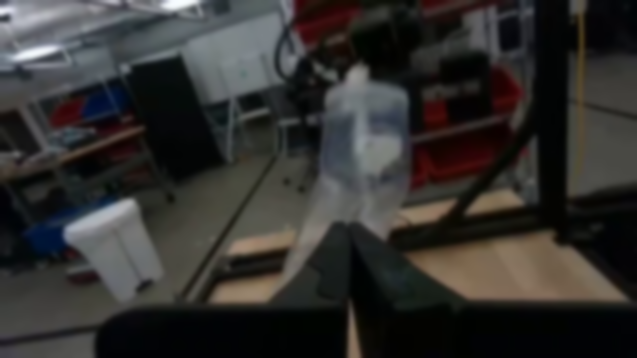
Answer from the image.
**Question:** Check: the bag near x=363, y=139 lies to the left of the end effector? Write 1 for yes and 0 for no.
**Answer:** 0

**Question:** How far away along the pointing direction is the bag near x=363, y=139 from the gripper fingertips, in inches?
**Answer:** 3.0 inches

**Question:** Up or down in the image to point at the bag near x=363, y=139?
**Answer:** Up

